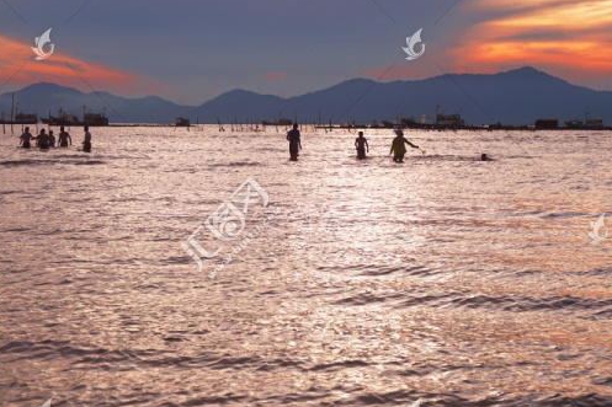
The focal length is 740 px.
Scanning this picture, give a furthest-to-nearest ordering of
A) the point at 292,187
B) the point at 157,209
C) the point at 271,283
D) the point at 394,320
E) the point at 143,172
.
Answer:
the point at 143,172, the point at 292,187, the point at 157,209, the point at 271,283, the point at 394,320

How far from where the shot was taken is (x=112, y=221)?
72.7 ft

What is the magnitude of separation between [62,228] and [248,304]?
35.4 feet

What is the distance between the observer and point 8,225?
20659 millimetres

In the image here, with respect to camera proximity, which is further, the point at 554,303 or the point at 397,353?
the point at 554,303

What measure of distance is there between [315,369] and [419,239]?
1131cm

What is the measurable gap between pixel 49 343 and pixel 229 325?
2.49 m

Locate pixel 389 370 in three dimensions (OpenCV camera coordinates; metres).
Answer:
(0.92, 1.87, 8.30)

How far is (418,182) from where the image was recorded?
39.7 meters

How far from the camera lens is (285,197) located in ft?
105

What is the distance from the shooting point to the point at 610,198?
105 ft

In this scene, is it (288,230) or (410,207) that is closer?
(288,230)

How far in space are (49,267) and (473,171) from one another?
39.2 meters

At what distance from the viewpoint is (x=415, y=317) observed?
10.9 m

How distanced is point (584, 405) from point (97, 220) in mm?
17548

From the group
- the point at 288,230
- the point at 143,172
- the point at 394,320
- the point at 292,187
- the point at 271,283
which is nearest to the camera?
the point at 394,320

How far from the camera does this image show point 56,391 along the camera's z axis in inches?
287

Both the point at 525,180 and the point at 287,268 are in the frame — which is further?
the point at 525,180

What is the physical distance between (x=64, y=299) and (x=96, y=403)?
4.88 meters

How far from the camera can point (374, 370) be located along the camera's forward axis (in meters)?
8.28

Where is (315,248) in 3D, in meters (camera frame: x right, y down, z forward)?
(0.21, 1.09, 17.62)

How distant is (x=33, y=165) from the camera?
54432 millimetres

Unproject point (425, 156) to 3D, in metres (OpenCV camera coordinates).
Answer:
(10.95, -4.30, 70.12)
